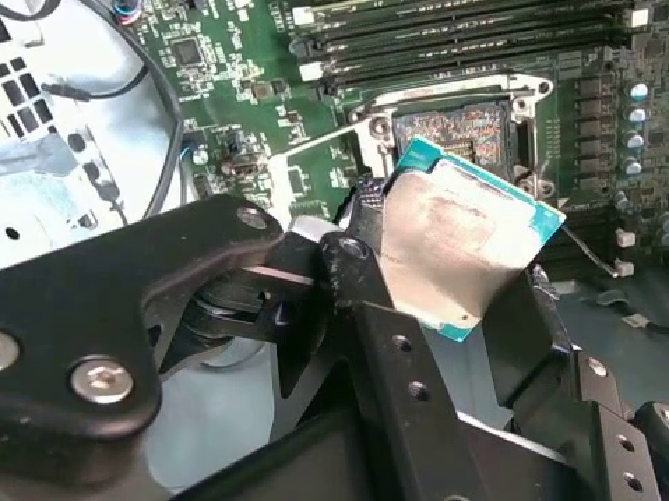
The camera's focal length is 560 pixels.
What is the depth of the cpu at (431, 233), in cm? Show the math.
True span ≈ 3.9 cm
Opposite edges: (383, 207), (510, 277)
Span in pixels = √((510 − 383)² + (277 − 207)²) = 145 px
Depth = focal length × true span ÷ span in pixels = 560 × 3.9 ÷ 145 = 15.1 cm
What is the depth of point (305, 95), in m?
0.28
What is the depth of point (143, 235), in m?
0.09
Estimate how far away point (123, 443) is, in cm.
5.9
